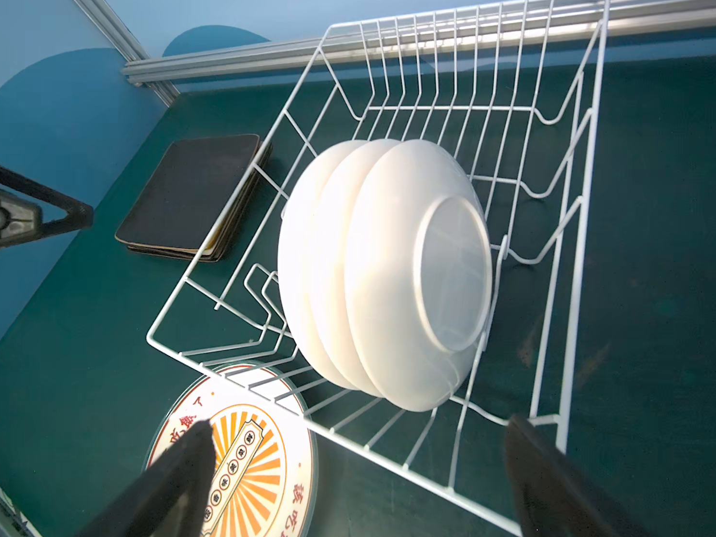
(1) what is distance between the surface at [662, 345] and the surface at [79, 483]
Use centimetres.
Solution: About 62.4 cm
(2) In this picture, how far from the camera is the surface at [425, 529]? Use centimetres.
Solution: About 28.0 cm
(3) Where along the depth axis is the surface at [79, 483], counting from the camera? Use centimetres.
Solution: About 39.5 cm
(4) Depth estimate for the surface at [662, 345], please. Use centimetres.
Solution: About 28.1 cm
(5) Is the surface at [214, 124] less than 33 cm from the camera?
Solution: No
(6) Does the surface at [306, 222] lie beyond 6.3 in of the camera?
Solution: Yes
